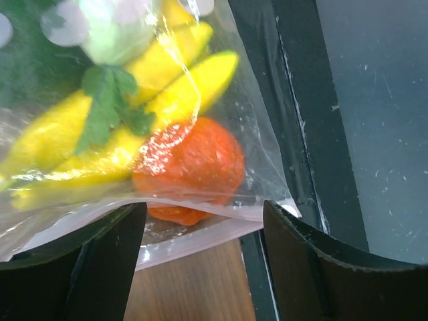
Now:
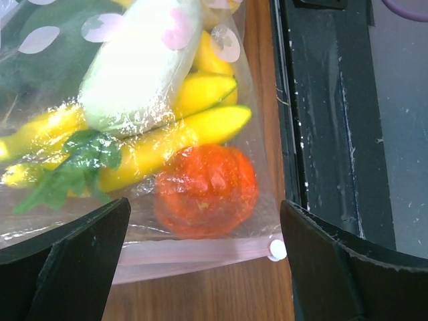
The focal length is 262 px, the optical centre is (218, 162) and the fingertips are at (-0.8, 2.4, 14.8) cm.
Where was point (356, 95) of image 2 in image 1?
[301, 59]
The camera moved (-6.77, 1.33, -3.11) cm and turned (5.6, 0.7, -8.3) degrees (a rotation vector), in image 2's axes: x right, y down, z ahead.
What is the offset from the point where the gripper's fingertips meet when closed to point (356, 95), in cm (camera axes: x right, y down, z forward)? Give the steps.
Same point in image 1: (301, 59)
Lens distortion: small
Without the rotation = (301, 59) rotated by (-5.6, -0.7, 8.3) degrees = (307, 100)
Shift in x = 307 − 356 = -49 px
Pixels from centre = 307 − 218 = 89 px
Depth = (focal length × move right − pixels from centre × move ahead) ÷ shift = (262 × (-6.77) − 89 × (-3.11)) ÷ (-49) = (-1773.74 − (-276.79)) ÷ (-49) = -1496.95 ÷ (-49) = 30.6 cm
Right of the camera ≈ 16.3 cm
Down from the camera ≈ -8.0 cm
From the fingertips = (right, down, depth) − fingertips = (16.3, -8.0, 30.6) − (-0.8, 2.4, 14.8) = (17.1, -10.4, 15.8) cm
If I closed now, would that point be between the fingertips? no
